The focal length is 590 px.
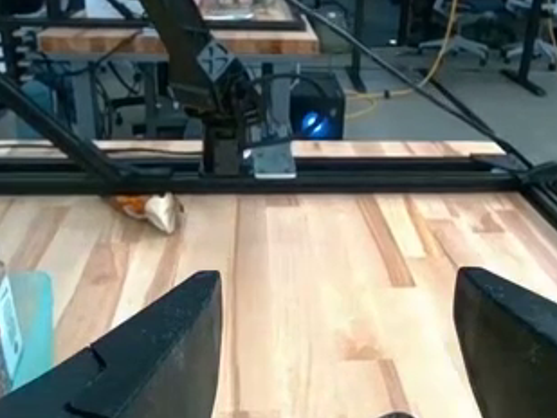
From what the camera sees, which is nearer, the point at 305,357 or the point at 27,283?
the point at 27,283

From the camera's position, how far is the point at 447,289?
540 millimetres

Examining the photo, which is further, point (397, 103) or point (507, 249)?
point (397, 103)

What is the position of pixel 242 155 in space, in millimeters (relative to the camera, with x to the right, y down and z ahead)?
(-44, -65, 723)

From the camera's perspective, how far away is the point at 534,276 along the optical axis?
56.1 cm

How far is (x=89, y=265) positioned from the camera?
568mm

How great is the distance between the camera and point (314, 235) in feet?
2.069

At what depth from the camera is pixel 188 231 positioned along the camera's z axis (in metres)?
0.631

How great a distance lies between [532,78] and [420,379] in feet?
15.574

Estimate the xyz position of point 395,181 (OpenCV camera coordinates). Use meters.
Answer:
(0.147, -0.035, 0.730)

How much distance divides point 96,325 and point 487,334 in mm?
440

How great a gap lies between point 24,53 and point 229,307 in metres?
1.595

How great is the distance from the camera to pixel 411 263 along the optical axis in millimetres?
579

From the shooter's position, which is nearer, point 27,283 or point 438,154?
point 27,283

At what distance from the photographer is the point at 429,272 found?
22.28 inches

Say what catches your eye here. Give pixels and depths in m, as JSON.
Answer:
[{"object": "desk", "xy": [318, 271], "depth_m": 0.568}]

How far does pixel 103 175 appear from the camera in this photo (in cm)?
70.1

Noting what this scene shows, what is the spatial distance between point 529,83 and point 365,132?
1829 millimetres
